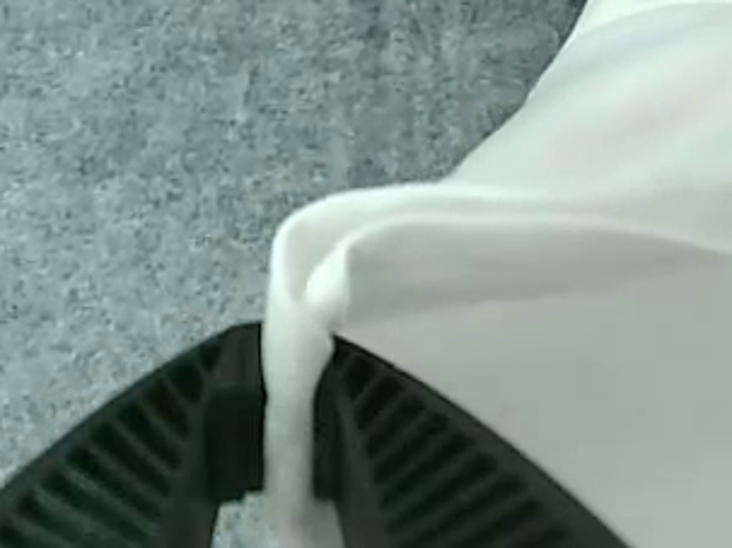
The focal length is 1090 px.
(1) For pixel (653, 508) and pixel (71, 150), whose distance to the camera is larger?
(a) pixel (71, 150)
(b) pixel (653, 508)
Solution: a
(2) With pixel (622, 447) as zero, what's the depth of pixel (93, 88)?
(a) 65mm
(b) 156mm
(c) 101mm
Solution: a
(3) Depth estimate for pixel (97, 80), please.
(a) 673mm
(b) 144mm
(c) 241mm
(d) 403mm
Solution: c
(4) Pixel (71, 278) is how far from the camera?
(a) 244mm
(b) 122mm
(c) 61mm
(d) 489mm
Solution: a
